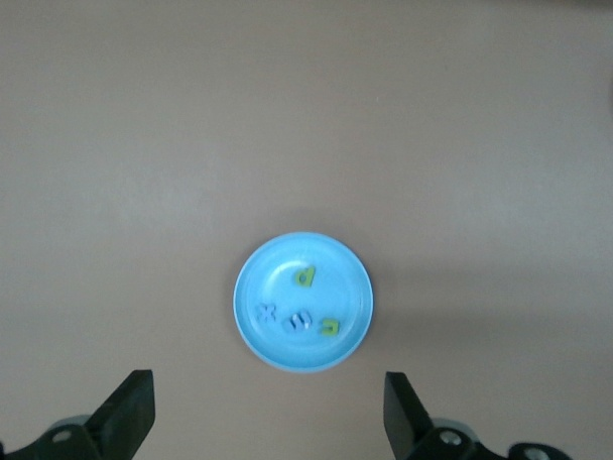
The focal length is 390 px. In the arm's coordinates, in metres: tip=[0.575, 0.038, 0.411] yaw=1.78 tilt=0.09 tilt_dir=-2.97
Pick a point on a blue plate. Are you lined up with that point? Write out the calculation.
Blue plate: at (302, 292)
Going straight down, the gripper lands at: (286, 288)
Gap right in the picture ≈ 0.023 m
Gap up in the picture ≈ -0.005 m
Picture right, in the arm's axes = (cos(yaw), sin(yaw)) = (cos(1.78), sin(1.78)) = (-0.208, 0.978)
Picture up, in the arm's axes = (-sin(yaw), cos(yaw)) = (-0.978, -0.208)
Move = gap right * picture right + gap up * picture up = 0.023 * (-0.208, 0.978) + (-0.005) * (-0.978, -0.208) = (0.000, 0.024) m
Goal = tip + move = (0.575, 0.038) + (0.000, 0.024) = (0.575, 0.062) m
Distance to move = sqrt(0.000^2 + 0.024^2) = 0.024 m
Lined up (within 0.02 m)? 0.024 >= 0.02, so no
